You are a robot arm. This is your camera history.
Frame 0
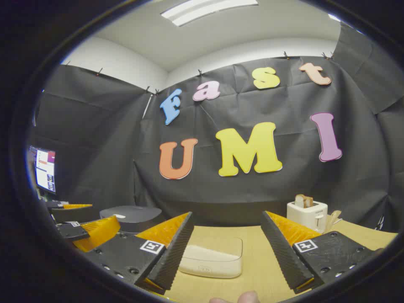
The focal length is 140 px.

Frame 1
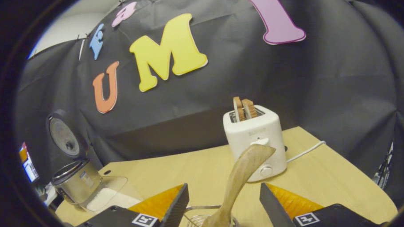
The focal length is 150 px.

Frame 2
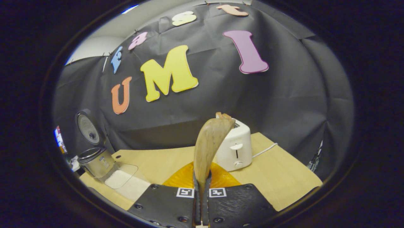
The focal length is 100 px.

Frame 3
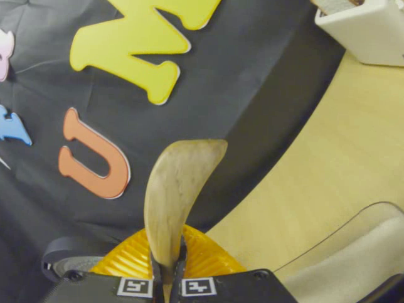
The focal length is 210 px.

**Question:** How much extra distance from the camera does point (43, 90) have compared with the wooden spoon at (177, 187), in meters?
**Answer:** 0.377 meters.

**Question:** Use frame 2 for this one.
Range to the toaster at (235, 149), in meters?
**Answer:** 0.274 meters.

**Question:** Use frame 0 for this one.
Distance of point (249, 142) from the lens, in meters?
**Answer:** 0.725 meters.

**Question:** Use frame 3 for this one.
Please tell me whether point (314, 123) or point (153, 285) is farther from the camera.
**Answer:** Point (314, 123).

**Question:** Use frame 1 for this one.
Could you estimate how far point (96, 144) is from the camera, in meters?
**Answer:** 0.925 meters.

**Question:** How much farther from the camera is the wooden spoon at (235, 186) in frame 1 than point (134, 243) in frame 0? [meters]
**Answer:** 0.058 meters.

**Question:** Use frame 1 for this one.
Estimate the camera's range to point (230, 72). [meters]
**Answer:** 0.474 meters.

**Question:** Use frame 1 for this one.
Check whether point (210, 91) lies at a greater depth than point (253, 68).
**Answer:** Yes.

